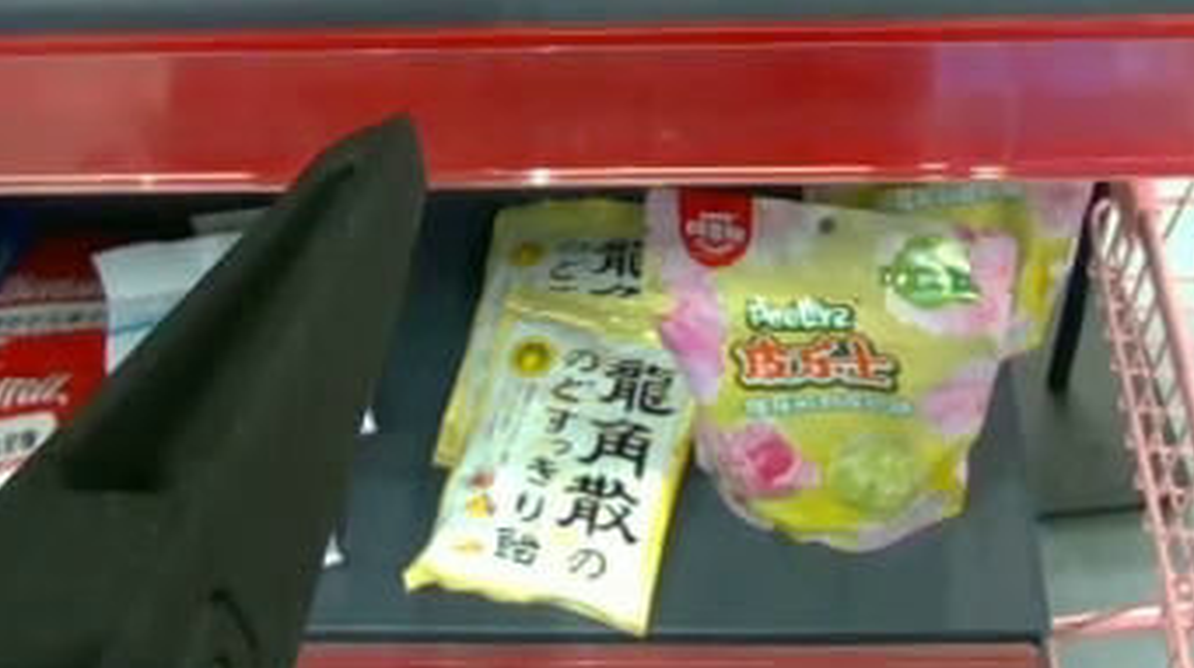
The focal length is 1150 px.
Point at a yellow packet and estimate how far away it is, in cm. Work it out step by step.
Location: (551, 526)
Edges: (525, 604), (591, 314)
Size in the image = sqrt((591 - 525)**2 + (604 - 314)**2) = 297 px
Real size ~ 16.7 cm
Distance from the camera = focal length * real size / size in the image = 1150 * 16.7 / 297 = 64.7 cm
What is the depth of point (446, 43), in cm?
27.2
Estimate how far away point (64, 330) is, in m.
0.68
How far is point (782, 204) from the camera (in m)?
0.52
